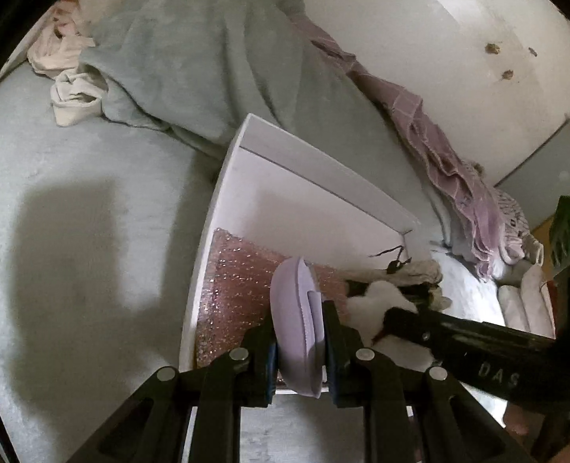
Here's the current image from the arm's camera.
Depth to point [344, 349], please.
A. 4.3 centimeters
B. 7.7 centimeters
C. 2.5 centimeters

B

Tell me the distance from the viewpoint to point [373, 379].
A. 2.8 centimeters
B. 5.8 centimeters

B

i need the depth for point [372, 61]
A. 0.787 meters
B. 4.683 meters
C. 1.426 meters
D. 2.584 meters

A

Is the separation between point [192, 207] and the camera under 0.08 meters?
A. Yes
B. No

B

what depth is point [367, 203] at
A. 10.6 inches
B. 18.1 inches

A

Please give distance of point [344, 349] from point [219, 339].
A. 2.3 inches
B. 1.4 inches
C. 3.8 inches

A

